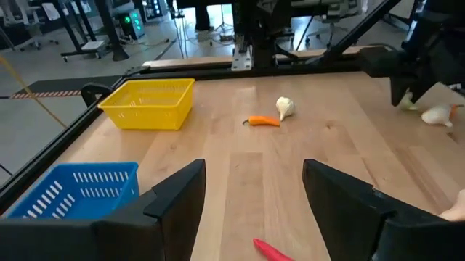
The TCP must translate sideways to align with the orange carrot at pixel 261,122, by 0.036 meters to the right.
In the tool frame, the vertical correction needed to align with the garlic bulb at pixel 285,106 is 0.044 meters down.
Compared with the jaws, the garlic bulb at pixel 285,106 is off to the right.
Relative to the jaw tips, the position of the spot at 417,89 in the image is higher.
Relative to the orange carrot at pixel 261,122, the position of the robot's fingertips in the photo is lower.
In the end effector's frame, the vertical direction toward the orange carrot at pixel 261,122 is down.
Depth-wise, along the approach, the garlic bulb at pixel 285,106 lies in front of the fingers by 0.314 meters.
